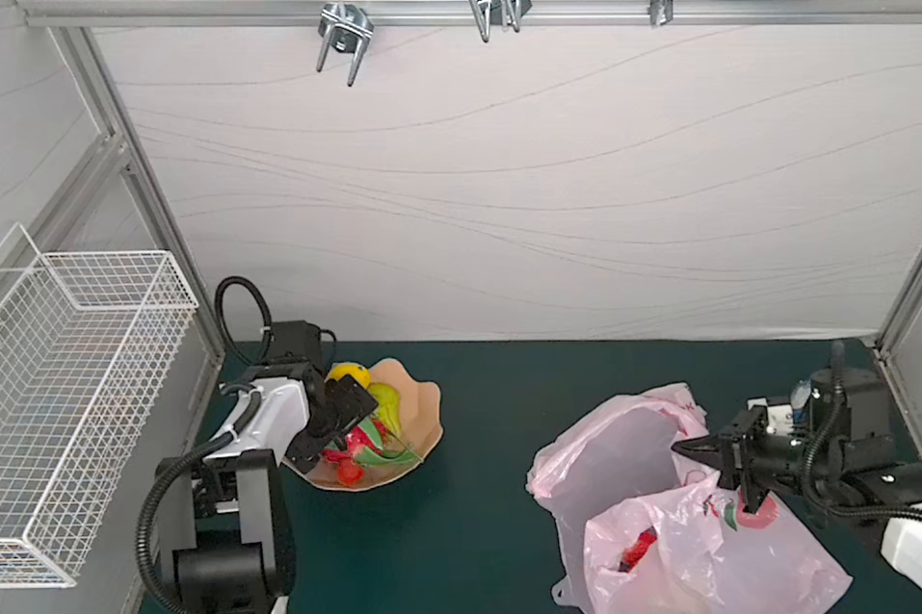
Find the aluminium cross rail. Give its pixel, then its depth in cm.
(35, 7), 79.6 cm
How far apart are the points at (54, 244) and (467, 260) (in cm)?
55.9
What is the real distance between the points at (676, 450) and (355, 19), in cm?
61.5
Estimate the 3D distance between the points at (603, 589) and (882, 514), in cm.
32.2
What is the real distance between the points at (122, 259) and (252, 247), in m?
0.35
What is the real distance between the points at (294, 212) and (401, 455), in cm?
40.0
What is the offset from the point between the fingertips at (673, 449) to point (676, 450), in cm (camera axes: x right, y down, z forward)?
0.1, 0.0, -1.2
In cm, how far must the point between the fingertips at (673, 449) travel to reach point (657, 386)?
14.0
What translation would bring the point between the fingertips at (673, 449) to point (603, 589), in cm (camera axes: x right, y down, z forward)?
-8.1, 15.8, -0.6
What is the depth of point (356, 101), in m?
0.94
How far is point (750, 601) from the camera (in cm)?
77.3
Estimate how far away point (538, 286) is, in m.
1.17
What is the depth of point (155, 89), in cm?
92.8
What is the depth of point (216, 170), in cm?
101.5
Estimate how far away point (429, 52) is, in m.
0.89
